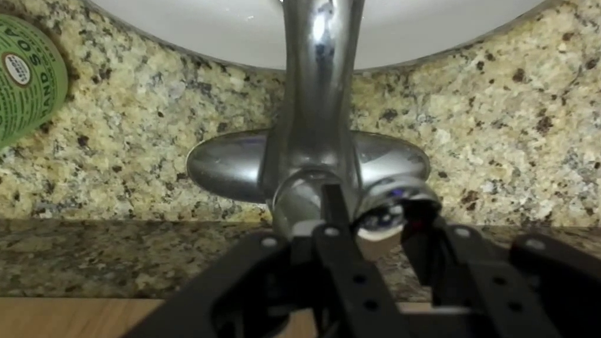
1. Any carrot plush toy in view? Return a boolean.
False
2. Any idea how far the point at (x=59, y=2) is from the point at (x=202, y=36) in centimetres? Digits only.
8.1
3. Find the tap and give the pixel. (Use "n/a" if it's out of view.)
(x=321, y=95)
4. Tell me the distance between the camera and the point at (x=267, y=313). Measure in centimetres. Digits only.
11.9
